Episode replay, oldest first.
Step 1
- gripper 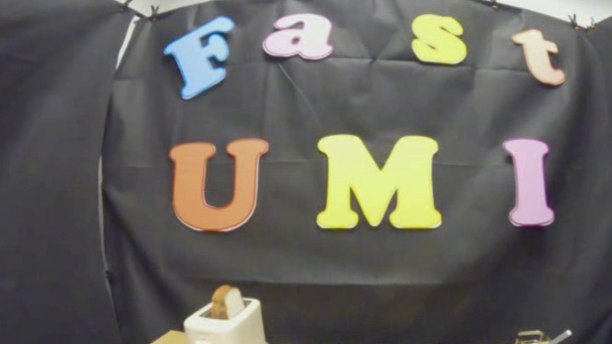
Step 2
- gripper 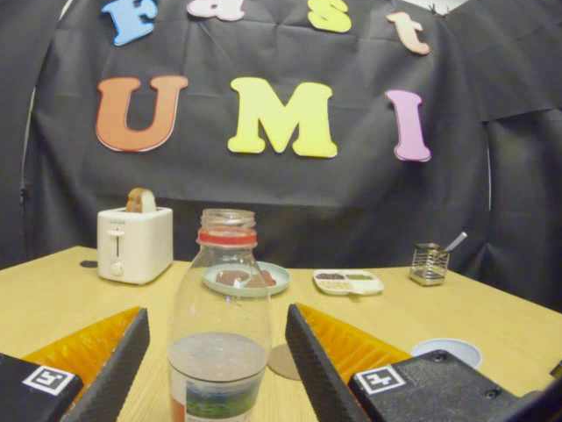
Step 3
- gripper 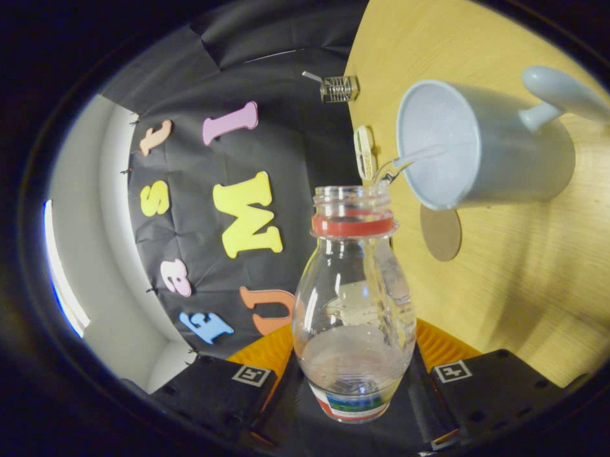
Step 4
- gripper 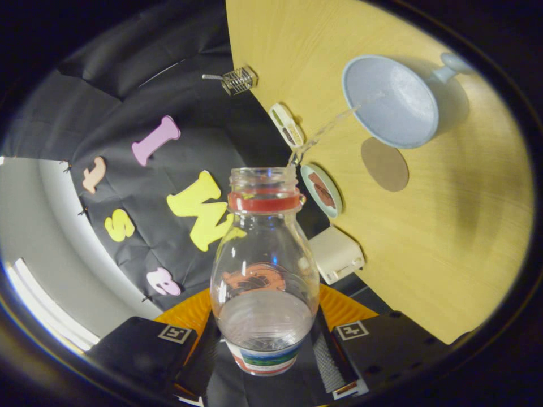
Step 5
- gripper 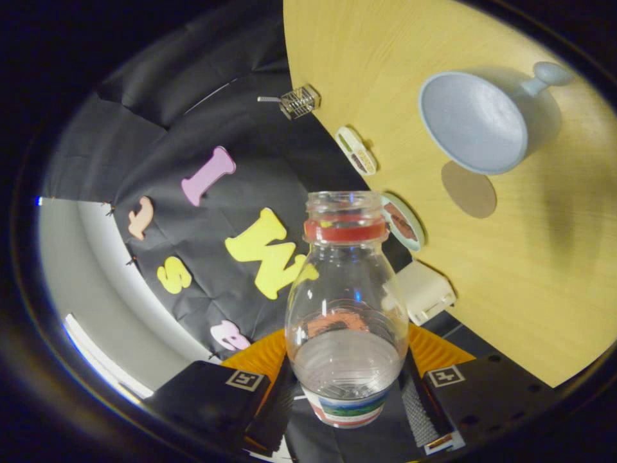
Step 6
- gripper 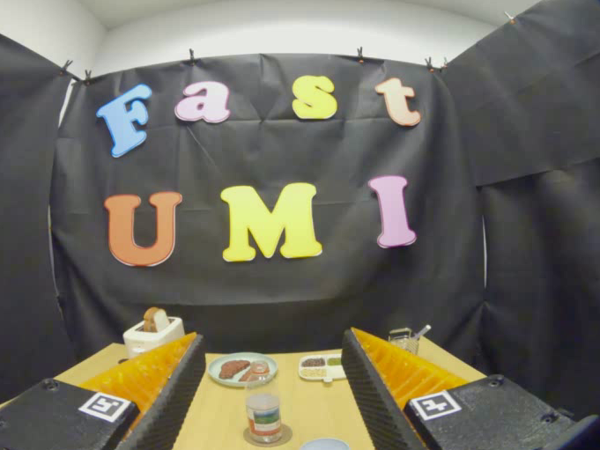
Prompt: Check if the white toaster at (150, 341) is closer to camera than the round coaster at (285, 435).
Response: Nope

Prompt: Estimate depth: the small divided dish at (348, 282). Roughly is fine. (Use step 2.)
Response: Roughly 62 centimetres

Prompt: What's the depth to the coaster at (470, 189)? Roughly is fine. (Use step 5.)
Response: Roughly 21 centimetres

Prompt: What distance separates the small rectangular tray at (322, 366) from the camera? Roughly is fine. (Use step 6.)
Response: Roughly 74 centimetres

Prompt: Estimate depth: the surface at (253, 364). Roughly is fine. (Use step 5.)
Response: Roughly 8 centimetres

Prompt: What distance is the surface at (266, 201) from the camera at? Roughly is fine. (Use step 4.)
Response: Roughly 8 centimetres

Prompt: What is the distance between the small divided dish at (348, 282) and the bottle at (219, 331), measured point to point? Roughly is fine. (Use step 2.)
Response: Roughly 53 centimetres

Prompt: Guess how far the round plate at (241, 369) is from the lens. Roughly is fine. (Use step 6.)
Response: Roughly 71 centimetres

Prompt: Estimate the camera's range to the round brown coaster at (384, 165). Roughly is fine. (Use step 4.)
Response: Roughly 24 centimetres

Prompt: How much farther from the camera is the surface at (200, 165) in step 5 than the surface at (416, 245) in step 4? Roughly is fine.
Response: 57 centimetres

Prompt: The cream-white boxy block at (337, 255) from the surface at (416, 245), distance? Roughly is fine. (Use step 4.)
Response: Roughly 30 centimetres

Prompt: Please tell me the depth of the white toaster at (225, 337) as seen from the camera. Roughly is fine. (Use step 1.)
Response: Roughly 56 centimetres

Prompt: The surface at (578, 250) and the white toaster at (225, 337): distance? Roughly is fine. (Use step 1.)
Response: Roughly 104 centimetres

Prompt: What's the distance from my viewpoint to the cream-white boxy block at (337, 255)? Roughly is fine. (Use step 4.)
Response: Roughly 52 centimetres

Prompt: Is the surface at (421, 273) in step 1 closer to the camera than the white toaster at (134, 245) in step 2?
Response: Nope

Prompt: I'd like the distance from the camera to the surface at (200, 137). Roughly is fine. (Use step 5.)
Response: Roughly 78 centimetres

